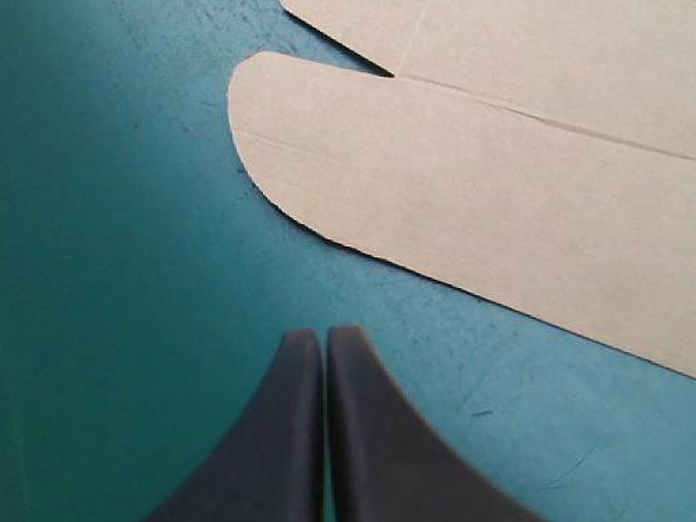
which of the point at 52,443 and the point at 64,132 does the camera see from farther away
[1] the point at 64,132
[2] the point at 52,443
1
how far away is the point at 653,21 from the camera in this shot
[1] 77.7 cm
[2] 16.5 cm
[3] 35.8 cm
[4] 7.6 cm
3
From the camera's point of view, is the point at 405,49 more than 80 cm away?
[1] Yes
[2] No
2
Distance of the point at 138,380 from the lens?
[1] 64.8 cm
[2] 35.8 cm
2
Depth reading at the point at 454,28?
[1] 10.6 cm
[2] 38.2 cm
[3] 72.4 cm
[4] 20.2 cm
2
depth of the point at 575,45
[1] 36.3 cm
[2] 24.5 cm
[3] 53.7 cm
1
